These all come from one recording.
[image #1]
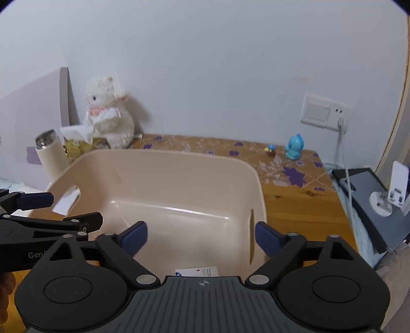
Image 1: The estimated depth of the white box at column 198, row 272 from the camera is 24 centimeters.
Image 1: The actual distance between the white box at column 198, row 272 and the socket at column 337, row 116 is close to 56 centimeters.
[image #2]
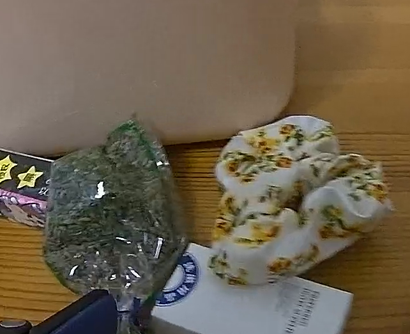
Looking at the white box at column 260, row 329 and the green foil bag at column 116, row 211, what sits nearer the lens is the white box.
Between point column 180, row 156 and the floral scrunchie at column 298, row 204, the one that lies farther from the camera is point column 180, row 156.
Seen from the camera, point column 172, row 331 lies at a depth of 15 centimeters.
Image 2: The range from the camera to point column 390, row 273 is 16 centimeters.
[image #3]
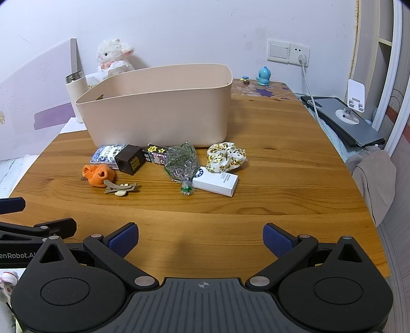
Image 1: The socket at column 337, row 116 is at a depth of 45 centimeters.
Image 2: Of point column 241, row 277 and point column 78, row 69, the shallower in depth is point column 241, row 277.
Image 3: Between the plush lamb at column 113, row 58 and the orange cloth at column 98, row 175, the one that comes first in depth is the orange cloth.
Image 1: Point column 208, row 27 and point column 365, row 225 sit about 67 centimeters from each other.
